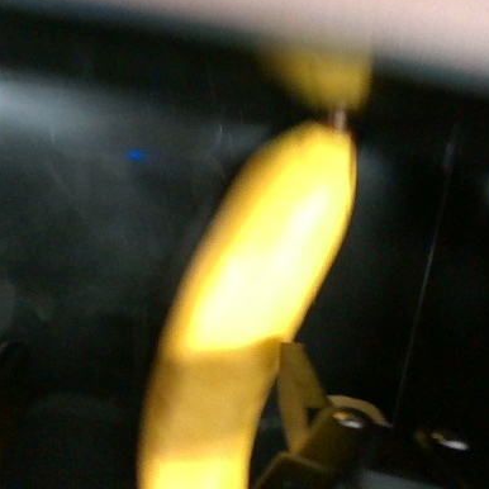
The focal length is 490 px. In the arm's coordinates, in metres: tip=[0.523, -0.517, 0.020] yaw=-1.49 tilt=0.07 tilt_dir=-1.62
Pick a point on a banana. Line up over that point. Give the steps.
Banana: pixel (265, 254)
Spot straight below the gripper: (153, 376)
Error right in the picture ≈ 0.035 m
Error up in the picture ≈ 0.044 m
Picture right, in the arm's axes = (cos(yaw), sin(yaw)) = (cos(-1.49), sin(-1.49)) = (0.081, -0.997)
Picture up, in the arm's axes = (-sin(yaw), cos(yaw)) = (0.997, 0.081)
Move = error right × picture right + error up × picture up = 0.035 × (0.081, -0.997) + 0.044 × (0.997, 0.081) = (0.047, -0.031) m
Goal = tip + move = (0.523, -0.517) + (0.047, -0.031) = (0.570, -0.548) m
Distance to move = √(0.047² + (-0.031)²) = 0.056 m
Lined up before moving (within 0.02 m)? 0.056 ≥ 0.02, so no
